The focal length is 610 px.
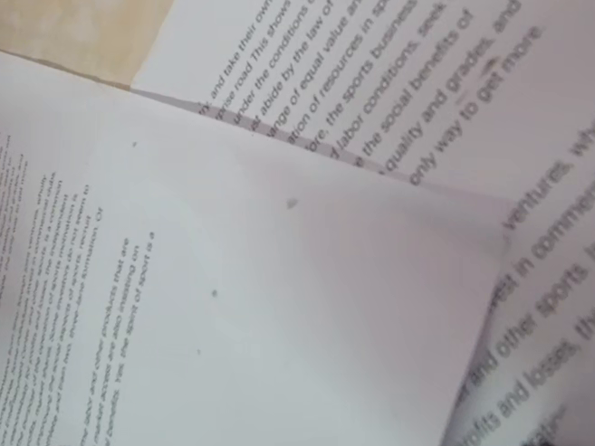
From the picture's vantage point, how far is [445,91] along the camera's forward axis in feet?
0.381

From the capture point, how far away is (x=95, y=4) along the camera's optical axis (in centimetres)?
21.5

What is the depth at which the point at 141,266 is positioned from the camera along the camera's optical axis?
183mm

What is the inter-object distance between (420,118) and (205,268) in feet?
0.234

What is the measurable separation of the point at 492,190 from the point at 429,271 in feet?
0.062

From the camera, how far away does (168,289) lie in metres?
0.173

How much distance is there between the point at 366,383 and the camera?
126mm

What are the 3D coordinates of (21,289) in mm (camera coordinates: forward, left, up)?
(238, 106, -23)

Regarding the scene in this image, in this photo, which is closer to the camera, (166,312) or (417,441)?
(417,441)

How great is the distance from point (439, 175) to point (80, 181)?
14.1cm

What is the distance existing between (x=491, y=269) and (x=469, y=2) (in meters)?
0.047

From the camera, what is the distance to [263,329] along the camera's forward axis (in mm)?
147

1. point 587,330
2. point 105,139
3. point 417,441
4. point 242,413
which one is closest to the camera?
point 587,330

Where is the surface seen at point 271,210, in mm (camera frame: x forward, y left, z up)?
(147, 6, 3)

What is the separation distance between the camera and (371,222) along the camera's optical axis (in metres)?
0.127

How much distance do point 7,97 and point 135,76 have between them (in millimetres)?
104

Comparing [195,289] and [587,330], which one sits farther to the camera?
[195,289]

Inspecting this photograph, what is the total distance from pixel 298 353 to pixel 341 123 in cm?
4.8

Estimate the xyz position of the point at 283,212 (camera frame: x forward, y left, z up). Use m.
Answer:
(0.144, 0.003, 0.003)

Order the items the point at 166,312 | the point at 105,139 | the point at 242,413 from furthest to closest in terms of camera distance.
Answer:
the point at 105,139
the point at 166,312
the point at 242,413

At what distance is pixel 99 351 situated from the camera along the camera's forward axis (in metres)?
0.195

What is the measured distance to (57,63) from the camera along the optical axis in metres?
0.232

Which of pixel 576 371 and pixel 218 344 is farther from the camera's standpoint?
pixel 218 344
